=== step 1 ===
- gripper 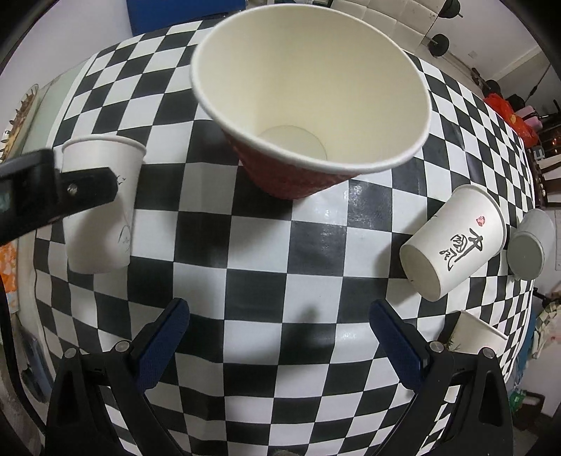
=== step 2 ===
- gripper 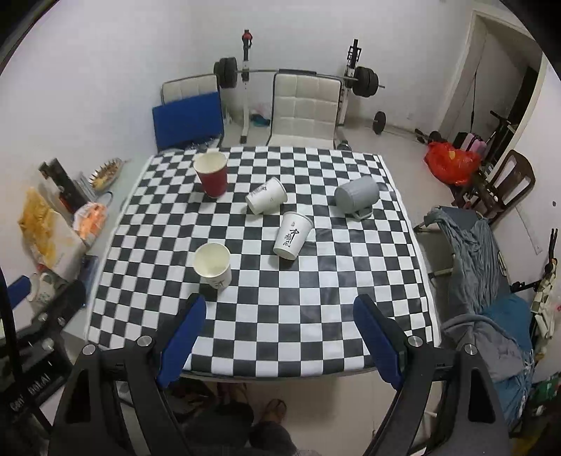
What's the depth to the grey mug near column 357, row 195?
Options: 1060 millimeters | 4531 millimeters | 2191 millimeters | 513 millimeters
513 millimeters
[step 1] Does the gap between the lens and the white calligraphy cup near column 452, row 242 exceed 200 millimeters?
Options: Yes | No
No
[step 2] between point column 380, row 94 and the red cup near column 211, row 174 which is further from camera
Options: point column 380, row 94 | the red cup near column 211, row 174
point column 380, row 94
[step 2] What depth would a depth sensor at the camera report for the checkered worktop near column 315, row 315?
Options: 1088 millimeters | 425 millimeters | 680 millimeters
425 millimeters
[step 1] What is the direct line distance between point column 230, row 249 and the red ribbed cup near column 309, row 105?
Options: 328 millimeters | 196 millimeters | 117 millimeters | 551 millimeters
117 millimeters
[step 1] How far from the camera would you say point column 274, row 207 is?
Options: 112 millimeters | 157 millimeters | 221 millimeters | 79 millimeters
157 millimeters
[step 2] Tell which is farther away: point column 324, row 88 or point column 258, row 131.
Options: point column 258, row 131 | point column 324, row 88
point column 258, row 131
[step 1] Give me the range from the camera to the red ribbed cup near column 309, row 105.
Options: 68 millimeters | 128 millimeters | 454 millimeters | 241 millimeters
128 millimeters
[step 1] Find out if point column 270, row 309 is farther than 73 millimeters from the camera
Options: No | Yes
Yes
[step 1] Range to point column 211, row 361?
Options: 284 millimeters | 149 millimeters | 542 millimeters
149 millimeters
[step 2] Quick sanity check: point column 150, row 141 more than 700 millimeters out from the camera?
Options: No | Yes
Yes
